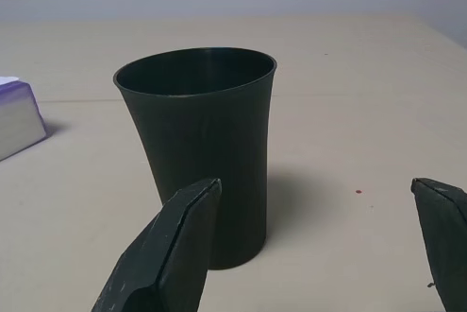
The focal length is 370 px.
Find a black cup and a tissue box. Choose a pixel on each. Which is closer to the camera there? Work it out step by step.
Black cup: pixel (198, 102), depth ≈ 16.0 cm
Tissue box: pixel (13, 126), depth ≈ 35.1 cm
Comparison: 16.0 < 35.1
Closer: black cup
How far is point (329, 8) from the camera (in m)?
0.927
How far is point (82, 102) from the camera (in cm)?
46.9
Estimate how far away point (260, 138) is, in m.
0.196
